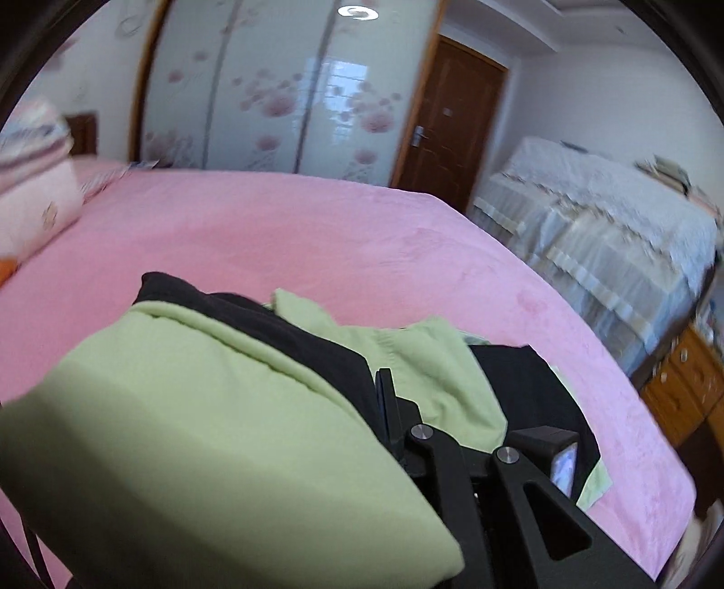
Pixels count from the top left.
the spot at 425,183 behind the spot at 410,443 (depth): 2.36 meters
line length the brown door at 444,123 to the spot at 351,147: 1.07 meters
